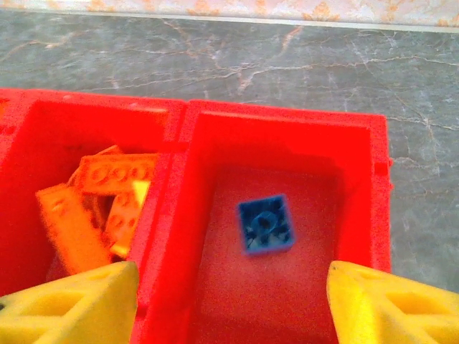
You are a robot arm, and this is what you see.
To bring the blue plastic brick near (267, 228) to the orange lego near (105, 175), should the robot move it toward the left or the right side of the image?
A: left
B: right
A: left
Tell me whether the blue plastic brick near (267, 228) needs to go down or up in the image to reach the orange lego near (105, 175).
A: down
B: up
B: up
